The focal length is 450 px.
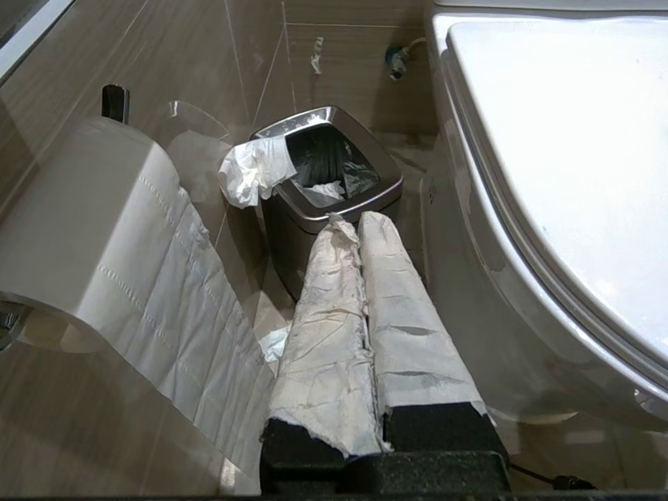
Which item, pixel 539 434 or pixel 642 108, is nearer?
pixel 642 108

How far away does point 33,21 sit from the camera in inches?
4.86

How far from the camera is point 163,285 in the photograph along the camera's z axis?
24.3 centimetres

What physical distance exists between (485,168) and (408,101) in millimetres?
686

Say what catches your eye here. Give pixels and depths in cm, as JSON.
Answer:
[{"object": "wall roll", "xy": [75, 229], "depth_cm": 19.2}, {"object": "bin", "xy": [325, 174], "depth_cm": 82.3}]

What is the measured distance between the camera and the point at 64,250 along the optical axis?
0.607 feet

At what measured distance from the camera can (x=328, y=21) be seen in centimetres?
95.2

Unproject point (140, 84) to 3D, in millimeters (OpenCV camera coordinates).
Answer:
(-164, -142, 379)

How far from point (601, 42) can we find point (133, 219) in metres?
0.594

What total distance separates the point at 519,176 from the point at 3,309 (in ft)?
1.352

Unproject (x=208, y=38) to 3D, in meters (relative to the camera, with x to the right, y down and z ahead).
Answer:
(-0.148, -0.252, 0.531)

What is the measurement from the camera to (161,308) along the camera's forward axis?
0.243 metres

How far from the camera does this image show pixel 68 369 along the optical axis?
1.038 ft

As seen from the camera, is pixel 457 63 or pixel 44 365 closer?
pixel 44 365

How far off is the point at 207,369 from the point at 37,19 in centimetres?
24.1

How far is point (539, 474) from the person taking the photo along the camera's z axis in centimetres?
69.1

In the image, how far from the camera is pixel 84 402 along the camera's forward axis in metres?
0.340

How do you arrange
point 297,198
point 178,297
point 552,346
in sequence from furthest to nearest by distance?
1. point 297,198
2. point 552,346
3. point 178,297
